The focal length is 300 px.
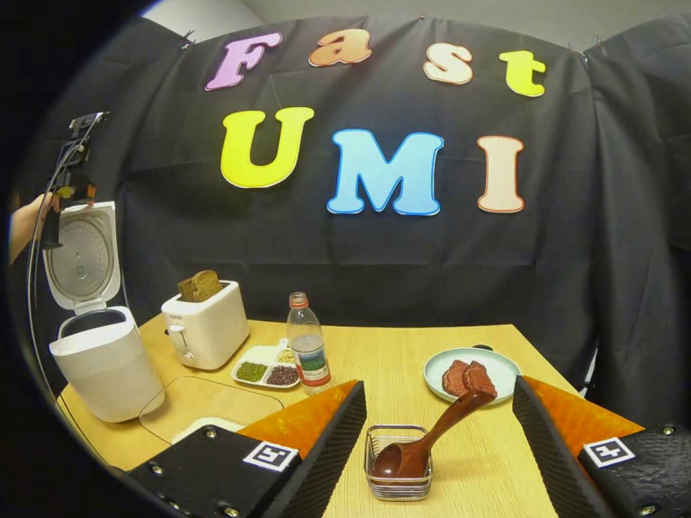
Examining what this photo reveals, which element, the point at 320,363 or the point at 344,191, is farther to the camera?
the point at 344,191

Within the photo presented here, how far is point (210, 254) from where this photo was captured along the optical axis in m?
0.974

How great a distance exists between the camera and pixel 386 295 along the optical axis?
908 mm

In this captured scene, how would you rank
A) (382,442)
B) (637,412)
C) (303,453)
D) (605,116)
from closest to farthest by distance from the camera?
1. (303,453)
2. (382,442)
3. (637,412)
4. (605,116)

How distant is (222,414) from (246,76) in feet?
3.868

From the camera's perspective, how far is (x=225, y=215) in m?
0.950

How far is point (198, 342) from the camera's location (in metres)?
0.549

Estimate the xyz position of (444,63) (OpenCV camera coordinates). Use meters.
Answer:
(0.287, -0.822, 0.796)

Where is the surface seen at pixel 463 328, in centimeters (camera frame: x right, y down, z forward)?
(31.5, 22.0, 72.8)

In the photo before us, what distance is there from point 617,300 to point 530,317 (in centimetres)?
31.0

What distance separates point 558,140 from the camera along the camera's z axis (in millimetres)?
728

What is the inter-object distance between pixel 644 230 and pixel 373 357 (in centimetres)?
85.8

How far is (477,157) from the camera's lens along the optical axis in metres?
0.806

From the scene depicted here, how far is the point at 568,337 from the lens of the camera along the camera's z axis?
0.730 meters

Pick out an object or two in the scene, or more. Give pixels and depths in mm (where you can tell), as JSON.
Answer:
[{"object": "plate", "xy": [501, 365], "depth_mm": 488}, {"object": "spoon", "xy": [426, 442], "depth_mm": 243}, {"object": "wire holder", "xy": [398, 476]}, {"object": "counter", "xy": [400, 346], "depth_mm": 665}, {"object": "cooker", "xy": [104, 363]}]

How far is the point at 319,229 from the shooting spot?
36.34 inches

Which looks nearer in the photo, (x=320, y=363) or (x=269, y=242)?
(x=320, y=363)

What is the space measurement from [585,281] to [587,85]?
90.4cm
